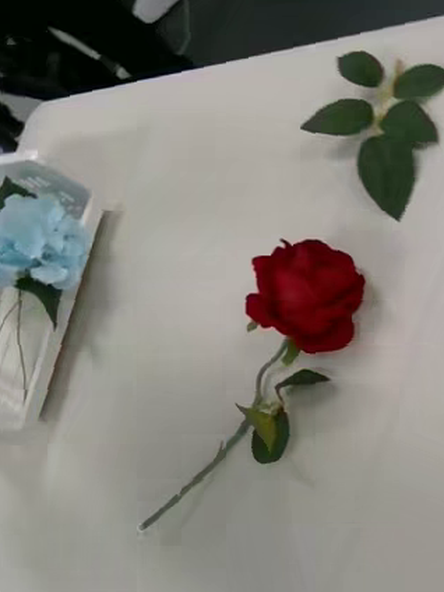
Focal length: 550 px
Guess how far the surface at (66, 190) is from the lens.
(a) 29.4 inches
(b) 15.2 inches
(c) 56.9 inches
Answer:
(a) 29.4 inches
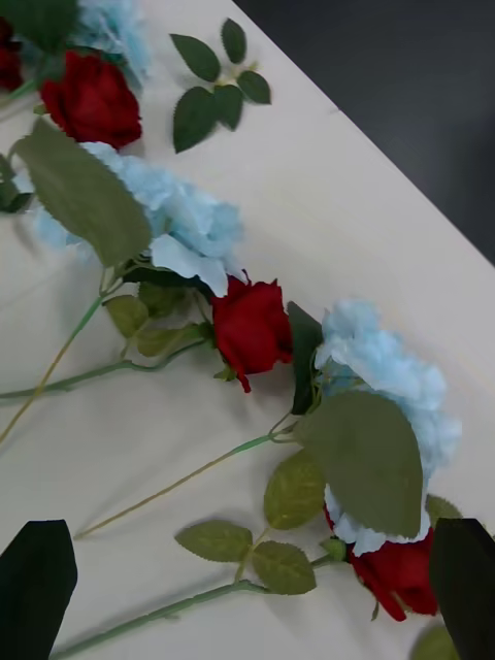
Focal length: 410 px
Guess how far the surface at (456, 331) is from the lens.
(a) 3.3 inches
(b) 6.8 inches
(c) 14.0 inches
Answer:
(c) 14.0 inches
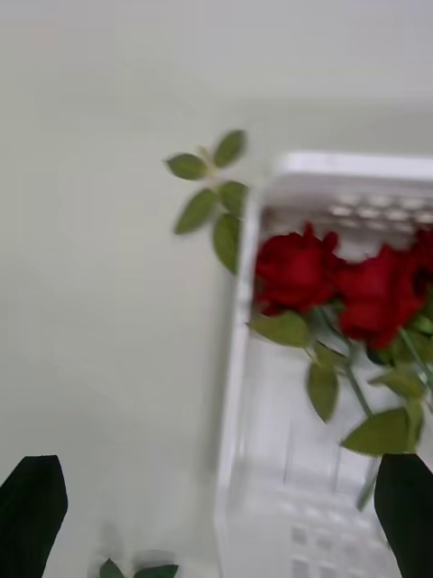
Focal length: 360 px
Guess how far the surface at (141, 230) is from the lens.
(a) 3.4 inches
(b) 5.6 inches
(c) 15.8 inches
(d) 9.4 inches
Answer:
(c) 15.8 inches
